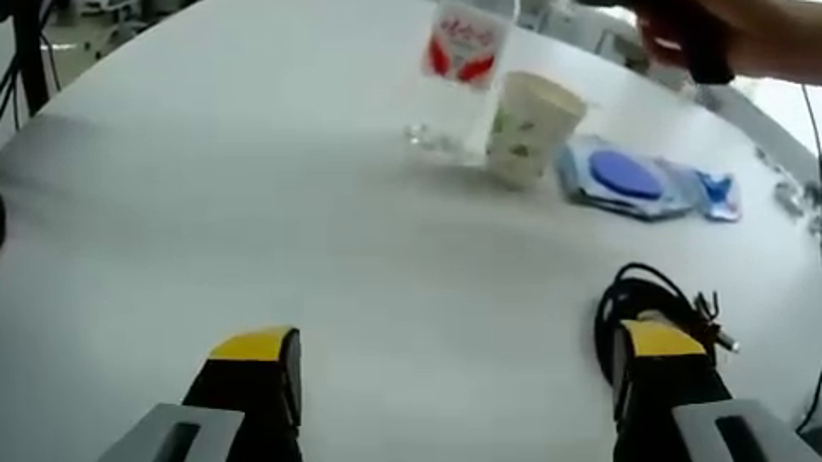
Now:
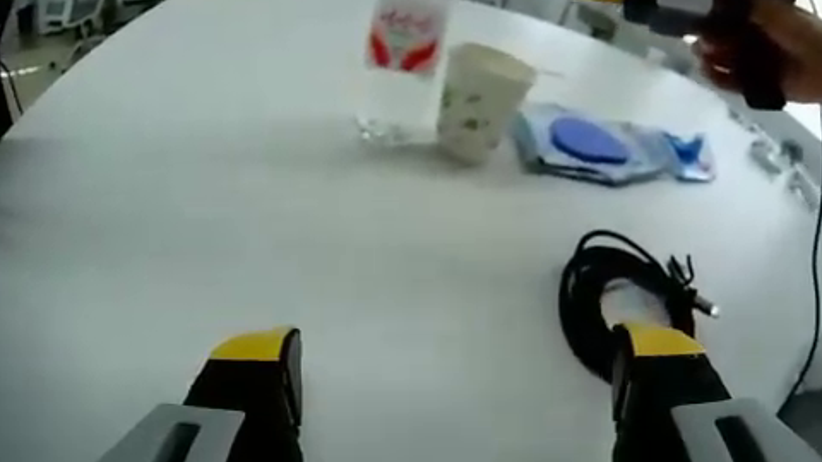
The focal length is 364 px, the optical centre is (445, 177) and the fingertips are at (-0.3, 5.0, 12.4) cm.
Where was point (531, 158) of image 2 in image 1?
[573, 188]
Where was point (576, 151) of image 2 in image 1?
[614, 184]
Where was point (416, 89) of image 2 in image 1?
[471, 104]
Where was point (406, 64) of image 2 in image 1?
[464, 74]
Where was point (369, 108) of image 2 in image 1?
[422, 123]
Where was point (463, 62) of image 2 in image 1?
[517, 90]
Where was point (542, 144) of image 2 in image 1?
[582, 175]
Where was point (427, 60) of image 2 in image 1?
[484, 73]
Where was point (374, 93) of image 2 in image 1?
[429, 108]
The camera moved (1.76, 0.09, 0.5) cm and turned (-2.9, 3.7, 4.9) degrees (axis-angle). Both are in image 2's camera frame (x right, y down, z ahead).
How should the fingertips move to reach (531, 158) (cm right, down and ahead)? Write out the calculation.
Same point in image 1: (573, 188)
Lens distortion: too large to triangulate
Depth ≈ 31.1 cm
Right of the camera ≈ 7.5 cm
Down from the camera ≈ -1.7 cm
Offset = (right, down, depth) − fingertips = (7.5, -1.7, 31.1) − (-0.3, 5.0, 12.4) = (7.8, -6.7, 18.7) cm
Between the fingers? no
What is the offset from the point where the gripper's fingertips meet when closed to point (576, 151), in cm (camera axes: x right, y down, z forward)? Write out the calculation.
Same point in image 1: (614, 184)
Lens distortion: too large to triangulate
Depth ≈ 34.4 cm
Right of the camera ≈ 12.9 cm
Down from the camera ≈ -2.6 cm
Offset = (right, down, depth) − fingertips = (12.9, -2.6, 34.4) − (-0.3, 5.0, 12.4) = (13.2, -7.6, 22.0) cm
Between the fingers? no
